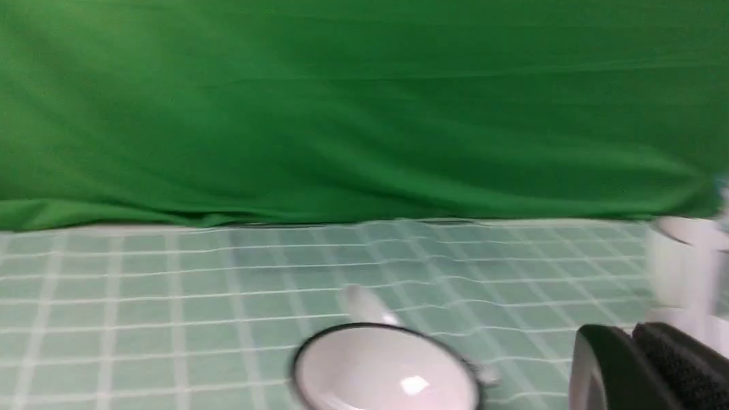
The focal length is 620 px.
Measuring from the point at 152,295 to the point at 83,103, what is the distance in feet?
0.68

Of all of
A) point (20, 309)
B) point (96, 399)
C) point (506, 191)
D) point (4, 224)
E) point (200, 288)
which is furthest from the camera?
point (506, 191)

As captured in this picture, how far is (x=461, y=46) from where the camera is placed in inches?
25.88

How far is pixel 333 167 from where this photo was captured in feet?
2.17

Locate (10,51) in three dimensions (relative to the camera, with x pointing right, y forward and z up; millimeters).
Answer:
(-319, 573, 138)

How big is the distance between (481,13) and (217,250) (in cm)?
36.4

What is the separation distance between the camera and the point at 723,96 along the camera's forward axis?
77.9 centimetres

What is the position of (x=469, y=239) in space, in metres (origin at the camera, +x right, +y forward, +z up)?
(0.117, 0.685, -0.039)

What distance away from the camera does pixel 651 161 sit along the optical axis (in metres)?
0.78

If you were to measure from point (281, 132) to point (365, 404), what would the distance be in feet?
1.08

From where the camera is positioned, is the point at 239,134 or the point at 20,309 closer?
the point at 20,309

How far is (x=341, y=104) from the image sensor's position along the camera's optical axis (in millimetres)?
646

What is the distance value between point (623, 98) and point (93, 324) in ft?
2.02

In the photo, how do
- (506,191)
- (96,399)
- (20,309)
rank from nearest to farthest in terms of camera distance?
(96,399), (20,309), (506,191)

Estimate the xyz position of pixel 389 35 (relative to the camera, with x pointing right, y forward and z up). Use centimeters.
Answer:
(2.6, 63.5, 17.4)

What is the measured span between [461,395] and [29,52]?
487 mm

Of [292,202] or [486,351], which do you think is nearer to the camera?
[486,351]

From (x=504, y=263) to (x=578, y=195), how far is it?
18.9 centimetres

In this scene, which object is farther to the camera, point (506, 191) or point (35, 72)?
point (506, 191)

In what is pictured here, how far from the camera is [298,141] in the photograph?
645mm

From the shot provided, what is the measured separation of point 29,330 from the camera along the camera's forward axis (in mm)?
461

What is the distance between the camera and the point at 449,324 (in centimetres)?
52.4

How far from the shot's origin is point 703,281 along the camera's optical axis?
0.55 metres
